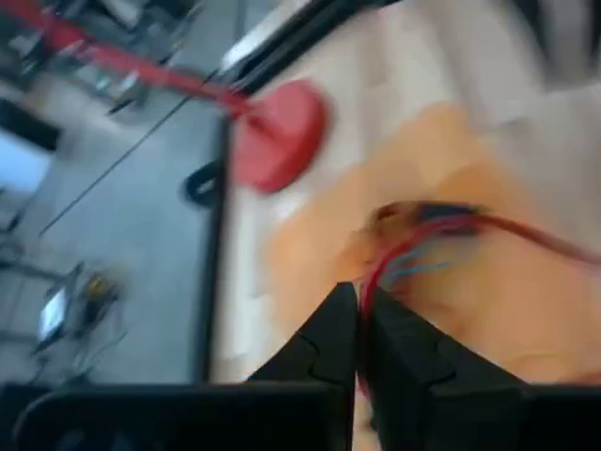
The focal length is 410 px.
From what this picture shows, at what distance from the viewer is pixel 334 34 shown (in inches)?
20.84

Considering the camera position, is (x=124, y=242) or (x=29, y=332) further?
(x=29, y=332)

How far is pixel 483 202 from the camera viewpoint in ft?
0.964

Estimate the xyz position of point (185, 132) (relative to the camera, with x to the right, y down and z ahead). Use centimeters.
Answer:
(-84.5, -69.1, 305.1)

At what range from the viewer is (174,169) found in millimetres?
2942

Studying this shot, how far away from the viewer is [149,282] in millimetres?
2546

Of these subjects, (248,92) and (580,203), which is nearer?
(580,203)

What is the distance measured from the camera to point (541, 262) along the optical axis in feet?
0.822

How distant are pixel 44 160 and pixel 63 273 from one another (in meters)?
1.769

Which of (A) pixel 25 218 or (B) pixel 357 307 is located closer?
(B) pixel 357 307

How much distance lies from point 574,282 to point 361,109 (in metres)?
0.274

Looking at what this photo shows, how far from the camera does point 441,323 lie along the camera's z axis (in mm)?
279

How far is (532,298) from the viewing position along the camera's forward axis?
0.246 metres

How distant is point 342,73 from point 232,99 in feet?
0.441

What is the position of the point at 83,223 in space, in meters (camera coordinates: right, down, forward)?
(-1.994, -0.017, 3.811)

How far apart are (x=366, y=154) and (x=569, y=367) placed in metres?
0.252

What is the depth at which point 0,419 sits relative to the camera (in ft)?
6.845

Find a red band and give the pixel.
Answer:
(417, 241)
